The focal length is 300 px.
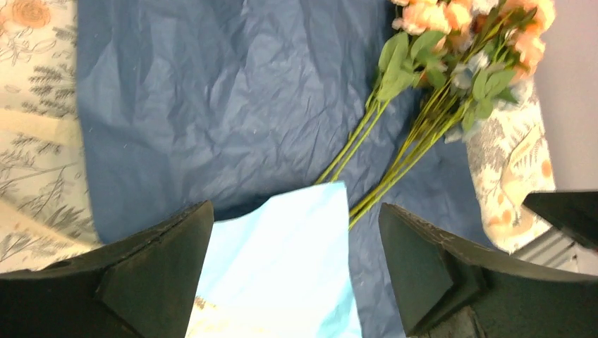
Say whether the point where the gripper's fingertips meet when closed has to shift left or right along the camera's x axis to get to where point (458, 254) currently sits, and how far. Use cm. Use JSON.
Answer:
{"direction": "right", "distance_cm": 4.5}

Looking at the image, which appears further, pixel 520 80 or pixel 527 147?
pixel 527 147

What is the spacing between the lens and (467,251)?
0.276 ft

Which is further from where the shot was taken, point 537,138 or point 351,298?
point 537,138

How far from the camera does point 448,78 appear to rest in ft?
1.467

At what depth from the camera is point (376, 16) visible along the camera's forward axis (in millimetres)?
449

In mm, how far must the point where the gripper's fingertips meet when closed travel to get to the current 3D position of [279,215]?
183

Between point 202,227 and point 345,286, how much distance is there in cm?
29.4

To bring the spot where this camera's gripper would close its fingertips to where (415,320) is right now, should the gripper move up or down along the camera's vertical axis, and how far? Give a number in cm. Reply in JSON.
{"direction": "down", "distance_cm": 3.2}

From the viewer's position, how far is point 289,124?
1.227ft

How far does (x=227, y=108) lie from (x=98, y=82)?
0.413 feet

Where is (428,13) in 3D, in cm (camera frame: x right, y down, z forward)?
(17.4, -21.7, 40.9)

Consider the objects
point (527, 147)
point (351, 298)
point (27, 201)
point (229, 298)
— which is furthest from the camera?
point (527, 147)

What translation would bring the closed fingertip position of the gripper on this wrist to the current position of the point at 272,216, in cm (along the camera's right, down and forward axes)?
(-2.8, 2.9, 17.5)

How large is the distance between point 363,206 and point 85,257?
36.9cm

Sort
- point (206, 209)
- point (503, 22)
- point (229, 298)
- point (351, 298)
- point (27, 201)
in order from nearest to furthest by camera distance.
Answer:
1. point (206, 209)
2. point (27, 201)
3. point (229, 298)
4. point (351, 298)
5. point (503, 22)

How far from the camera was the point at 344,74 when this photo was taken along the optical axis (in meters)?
0.400

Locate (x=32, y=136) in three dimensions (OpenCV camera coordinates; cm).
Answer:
(-23.7, -3.1, 26.5)

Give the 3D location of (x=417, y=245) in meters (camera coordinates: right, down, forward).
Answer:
(0.039, 0.025, 0.101)

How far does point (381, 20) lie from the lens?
1.479 feet

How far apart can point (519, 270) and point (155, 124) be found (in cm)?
32.4

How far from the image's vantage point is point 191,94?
32.8 centimetres

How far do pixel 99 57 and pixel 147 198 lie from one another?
0.476 ft

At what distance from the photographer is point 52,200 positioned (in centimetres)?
27.1

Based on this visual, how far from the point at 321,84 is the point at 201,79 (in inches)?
5.56

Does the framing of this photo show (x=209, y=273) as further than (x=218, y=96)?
No

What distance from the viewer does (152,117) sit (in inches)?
12.25
